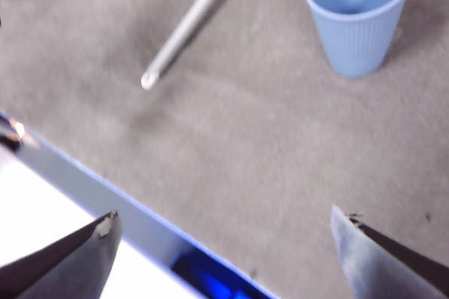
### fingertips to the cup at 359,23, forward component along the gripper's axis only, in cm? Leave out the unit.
18.1

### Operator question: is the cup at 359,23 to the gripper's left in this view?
No

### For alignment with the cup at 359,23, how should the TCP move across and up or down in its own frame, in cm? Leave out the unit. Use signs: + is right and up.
10.6, 7.1

